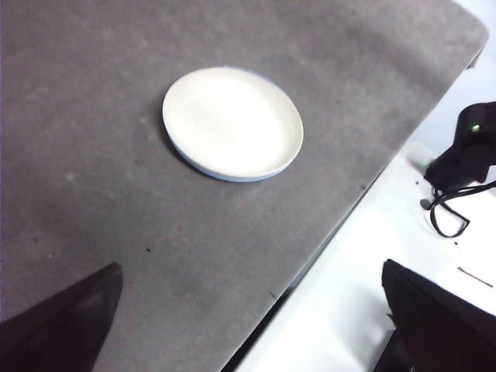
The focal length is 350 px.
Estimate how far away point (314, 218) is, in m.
0.492
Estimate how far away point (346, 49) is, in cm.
67.7
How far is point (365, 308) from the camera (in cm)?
44.8
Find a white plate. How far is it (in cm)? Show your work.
Location: (233, 124)
Opposite edges: (165, 124), (301, 124)
Apparent size = 301 - 165 = 136 px
Actual size: about 20.0 cm
Distance = focal length * actual size / apparent size = 350 * 20.0 / 136 = 51.5 cm
